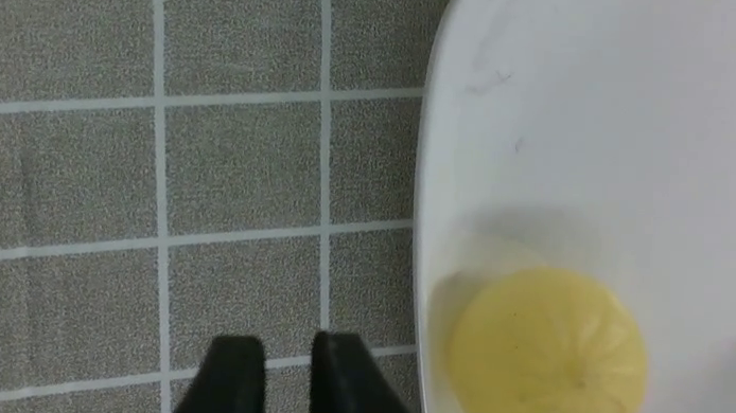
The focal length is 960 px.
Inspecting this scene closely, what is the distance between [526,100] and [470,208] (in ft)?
0.117

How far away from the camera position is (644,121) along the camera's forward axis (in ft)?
0.993

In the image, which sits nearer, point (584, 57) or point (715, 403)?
point (584, 57)

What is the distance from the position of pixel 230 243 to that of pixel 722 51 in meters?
0.162

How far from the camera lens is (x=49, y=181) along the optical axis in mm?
249

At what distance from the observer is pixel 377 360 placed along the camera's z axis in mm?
297

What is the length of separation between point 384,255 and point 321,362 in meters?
0.182

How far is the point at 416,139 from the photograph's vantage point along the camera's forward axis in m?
0.287

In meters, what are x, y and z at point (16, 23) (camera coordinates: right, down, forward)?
(-0.091, -0.047, 0.238)

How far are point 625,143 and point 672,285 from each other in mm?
50

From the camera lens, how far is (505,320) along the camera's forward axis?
27.5 centimetres

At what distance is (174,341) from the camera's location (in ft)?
0.890

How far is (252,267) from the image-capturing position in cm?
27.6

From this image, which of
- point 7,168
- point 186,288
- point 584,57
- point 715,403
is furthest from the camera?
point 715,403

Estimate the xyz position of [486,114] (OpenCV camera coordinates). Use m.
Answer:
(0.034, -0.027, 0.280)

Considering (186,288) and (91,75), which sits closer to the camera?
(91,75)

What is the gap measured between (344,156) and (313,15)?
0.137 feet

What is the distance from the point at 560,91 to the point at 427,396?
0.321 ft

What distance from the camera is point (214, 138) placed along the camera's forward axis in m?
0.264

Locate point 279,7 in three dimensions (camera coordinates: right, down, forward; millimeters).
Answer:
(-24, -55, 263)

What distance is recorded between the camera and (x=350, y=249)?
11.26 inches

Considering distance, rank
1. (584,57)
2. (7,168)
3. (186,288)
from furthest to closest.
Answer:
(584,57) > (186,288) > (7,168)
